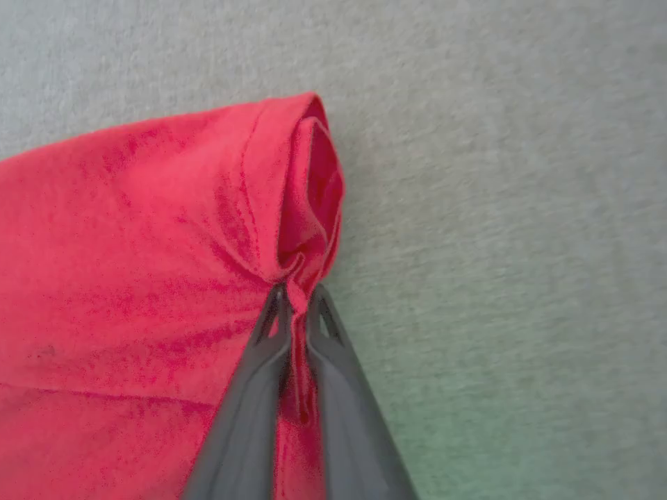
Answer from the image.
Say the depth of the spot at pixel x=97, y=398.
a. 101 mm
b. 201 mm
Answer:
a
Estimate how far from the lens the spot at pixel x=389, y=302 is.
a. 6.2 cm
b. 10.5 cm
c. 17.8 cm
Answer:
b
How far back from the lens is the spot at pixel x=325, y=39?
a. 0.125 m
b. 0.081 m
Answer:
a
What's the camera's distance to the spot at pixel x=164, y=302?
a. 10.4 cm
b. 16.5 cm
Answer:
a
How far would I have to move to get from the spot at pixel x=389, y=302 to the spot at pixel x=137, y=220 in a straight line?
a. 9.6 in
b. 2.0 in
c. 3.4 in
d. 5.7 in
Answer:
c
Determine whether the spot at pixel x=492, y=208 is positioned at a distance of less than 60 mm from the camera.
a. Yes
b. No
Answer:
b
